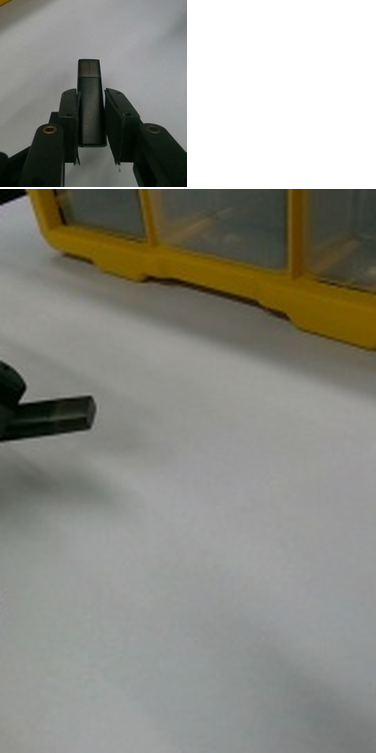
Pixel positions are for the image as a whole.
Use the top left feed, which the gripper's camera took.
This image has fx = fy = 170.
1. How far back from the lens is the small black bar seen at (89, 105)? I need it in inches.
3.6in
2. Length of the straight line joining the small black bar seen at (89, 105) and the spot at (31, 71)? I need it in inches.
3.5in
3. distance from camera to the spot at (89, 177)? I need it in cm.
12.1cm
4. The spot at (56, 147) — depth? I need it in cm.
5.9cm
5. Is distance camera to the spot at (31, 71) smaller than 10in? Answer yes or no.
yes
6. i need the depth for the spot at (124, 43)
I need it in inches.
7.4in
